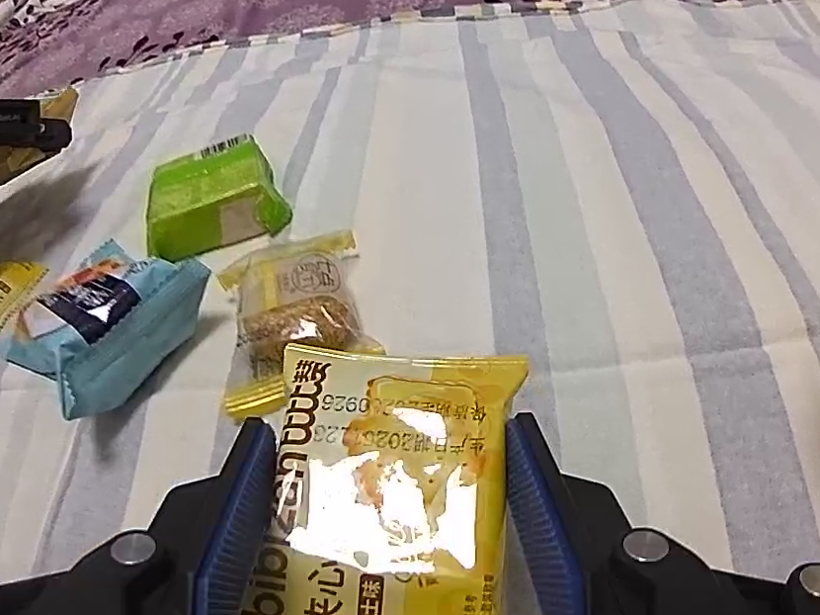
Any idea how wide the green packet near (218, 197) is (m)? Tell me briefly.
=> Somewhere near 0.061 meters.
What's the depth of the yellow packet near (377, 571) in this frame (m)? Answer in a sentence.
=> I'd say 0.100 meters.
